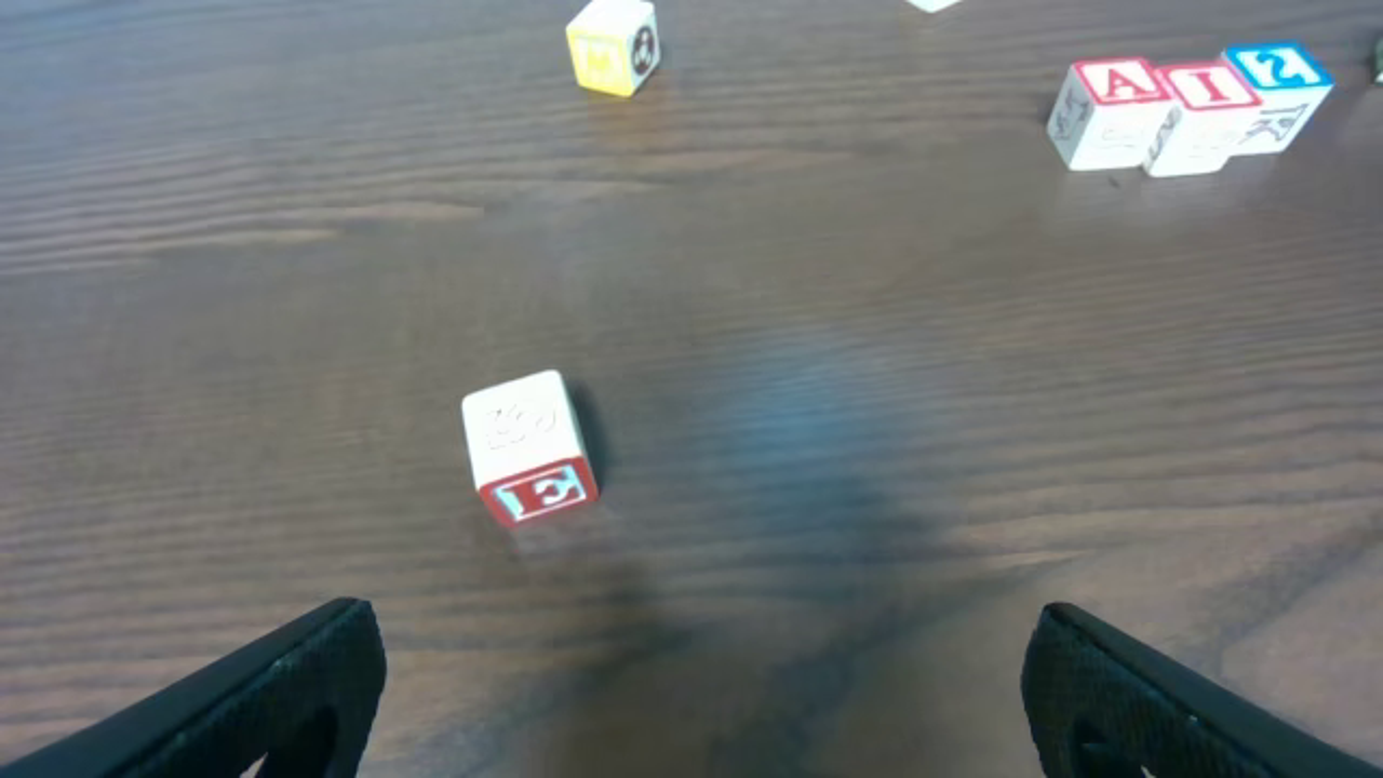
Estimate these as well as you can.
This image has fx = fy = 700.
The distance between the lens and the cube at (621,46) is 31 centimetres.
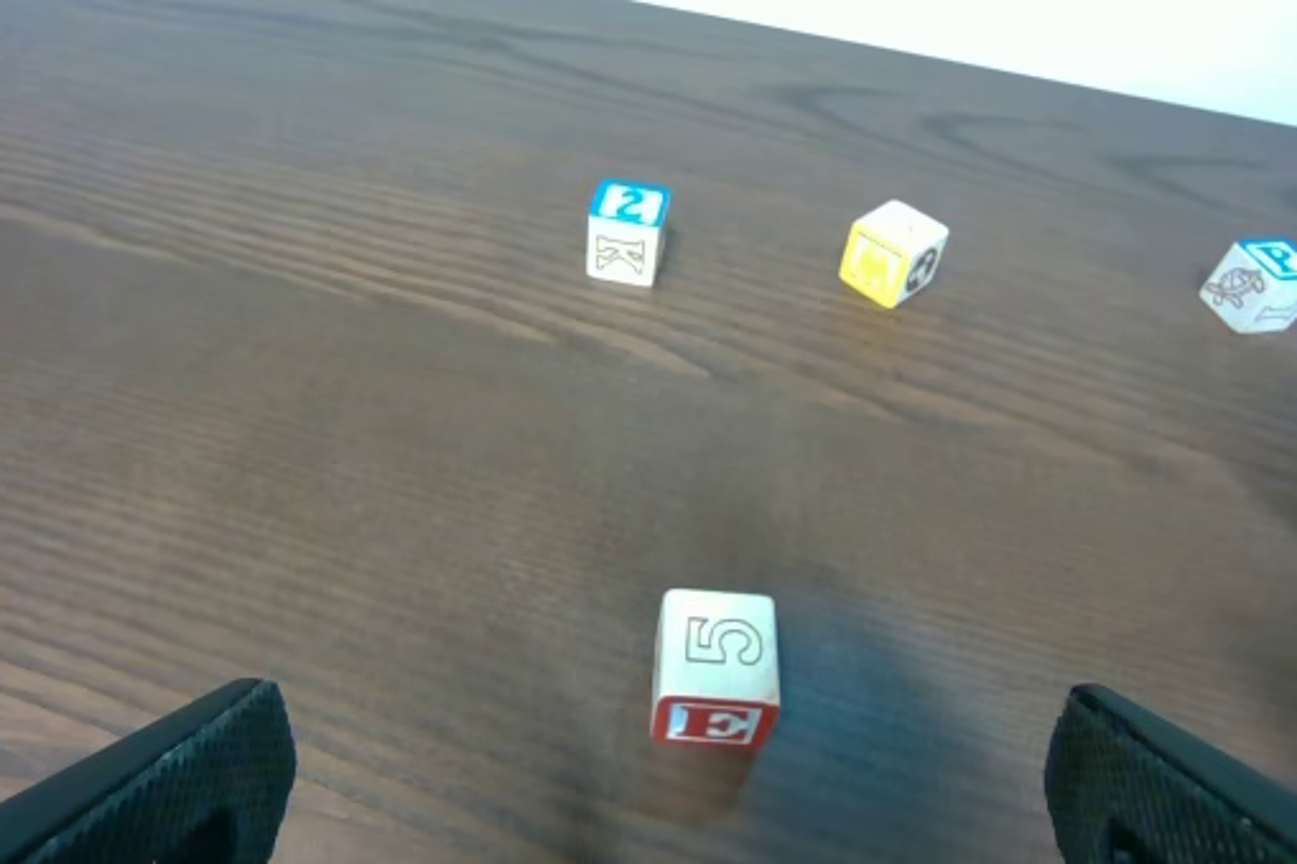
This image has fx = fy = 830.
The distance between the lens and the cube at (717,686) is 20 centimetres.
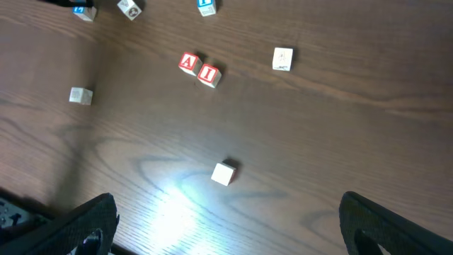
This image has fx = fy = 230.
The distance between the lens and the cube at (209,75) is 41 centimetres.
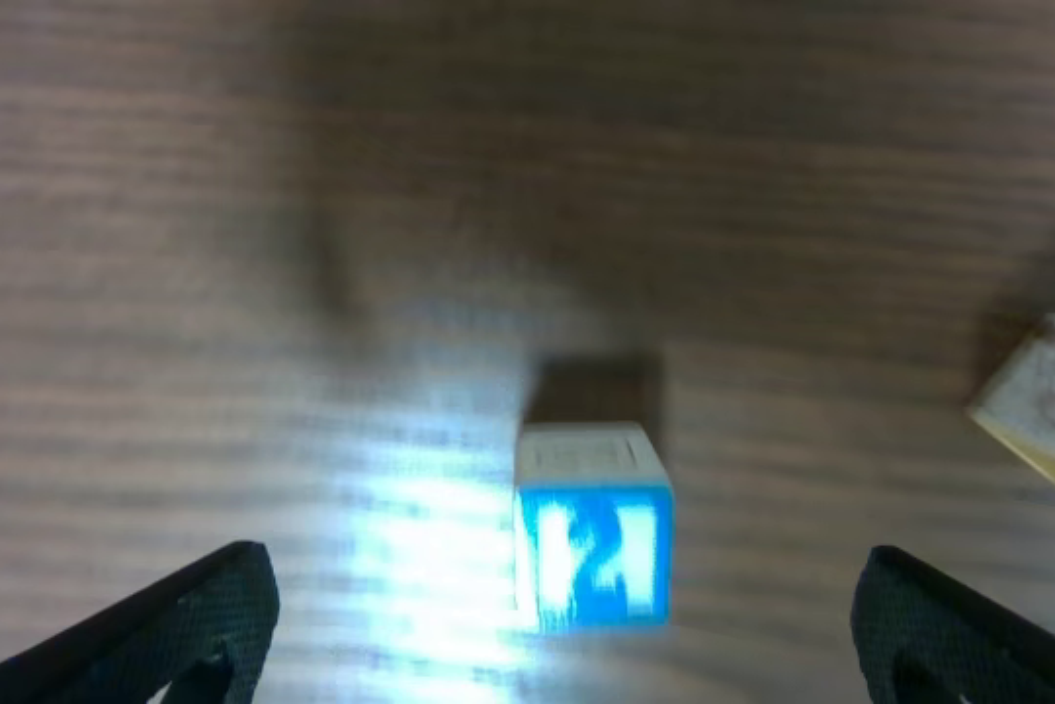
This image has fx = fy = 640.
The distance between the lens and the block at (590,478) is 12 centimetres.
